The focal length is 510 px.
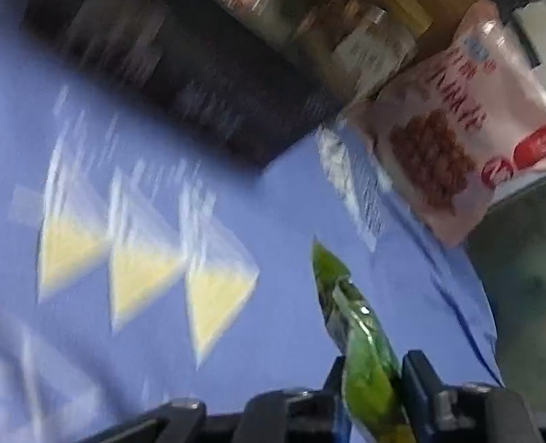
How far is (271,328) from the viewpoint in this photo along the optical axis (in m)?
0.272

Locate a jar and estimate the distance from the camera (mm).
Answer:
(353, 42), 441 mm

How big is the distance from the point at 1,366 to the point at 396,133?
509mm

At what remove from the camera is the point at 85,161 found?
0.223m

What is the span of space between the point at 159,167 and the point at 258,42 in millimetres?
86

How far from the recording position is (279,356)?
0.265 meters

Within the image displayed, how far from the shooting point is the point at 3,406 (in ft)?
0.447

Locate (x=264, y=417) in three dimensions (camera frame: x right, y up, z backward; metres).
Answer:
(-0.003, -0.037, -0.091)

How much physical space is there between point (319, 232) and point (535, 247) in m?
0.476

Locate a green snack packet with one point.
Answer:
[365,352]

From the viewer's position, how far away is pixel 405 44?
457mm

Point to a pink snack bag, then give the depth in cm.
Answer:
(469, 123), 53.1 cm

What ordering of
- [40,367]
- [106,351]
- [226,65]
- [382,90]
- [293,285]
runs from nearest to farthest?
1. [40,367]
2. [106,351]
3. [226,65]
4. [293,285]
5. [382,90]

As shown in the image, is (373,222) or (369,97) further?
(369,97)

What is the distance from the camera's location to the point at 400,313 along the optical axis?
0.410m

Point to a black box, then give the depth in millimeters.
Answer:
(170, 77), 274 millimeters

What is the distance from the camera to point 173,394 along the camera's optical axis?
0.196 meters

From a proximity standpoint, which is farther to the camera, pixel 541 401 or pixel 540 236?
pixel 540 236

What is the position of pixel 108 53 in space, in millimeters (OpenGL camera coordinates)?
(-91, 89, -250)

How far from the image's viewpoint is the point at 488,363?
546 millimetres

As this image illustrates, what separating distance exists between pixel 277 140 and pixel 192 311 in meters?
0.145
